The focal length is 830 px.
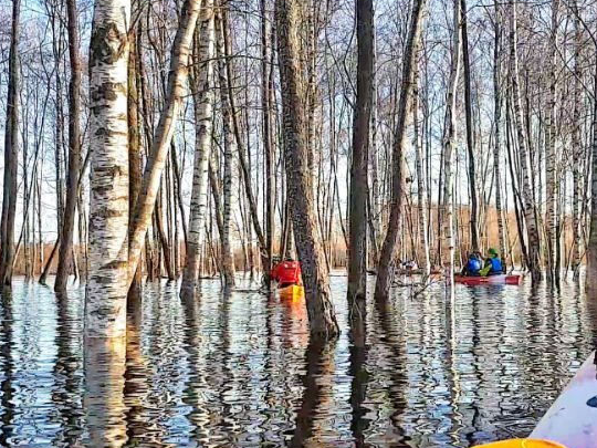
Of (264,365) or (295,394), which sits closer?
(295,394)

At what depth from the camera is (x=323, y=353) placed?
318 inches

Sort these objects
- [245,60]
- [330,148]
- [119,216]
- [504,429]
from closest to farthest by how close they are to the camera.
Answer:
1. [504,429]
2. [119,216]
3. [245,60]
4. [330,148]

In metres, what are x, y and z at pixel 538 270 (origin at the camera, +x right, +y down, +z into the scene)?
(6.57, 1.28, 22.09)

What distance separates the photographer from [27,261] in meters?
36.6

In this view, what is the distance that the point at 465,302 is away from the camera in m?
15.9

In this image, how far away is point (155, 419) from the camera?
522cm

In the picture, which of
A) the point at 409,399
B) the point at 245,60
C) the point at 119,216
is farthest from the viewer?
the point at 245,60

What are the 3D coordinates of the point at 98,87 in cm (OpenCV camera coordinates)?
(-158, -109, 684)

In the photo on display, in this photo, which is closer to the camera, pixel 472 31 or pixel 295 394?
pixel 295 394

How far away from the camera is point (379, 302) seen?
47.3 feet

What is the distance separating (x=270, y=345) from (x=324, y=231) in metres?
26.7

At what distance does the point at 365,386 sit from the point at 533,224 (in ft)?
53.7

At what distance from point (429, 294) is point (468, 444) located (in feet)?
49.0

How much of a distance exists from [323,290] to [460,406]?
3.82 meters

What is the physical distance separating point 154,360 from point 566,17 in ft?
53.7

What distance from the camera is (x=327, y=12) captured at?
2295cm

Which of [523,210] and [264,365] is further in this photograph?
[523,210]

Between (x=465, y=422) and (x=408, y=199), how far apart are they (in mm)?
19858

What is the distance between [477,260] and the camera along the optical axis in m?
22.9

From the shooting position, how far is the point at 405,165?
1562cm

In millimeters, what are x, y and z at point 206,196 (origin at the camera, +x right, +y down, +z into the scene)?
(-1837, -560, 17031)

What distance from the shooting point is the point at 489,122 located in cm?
4078
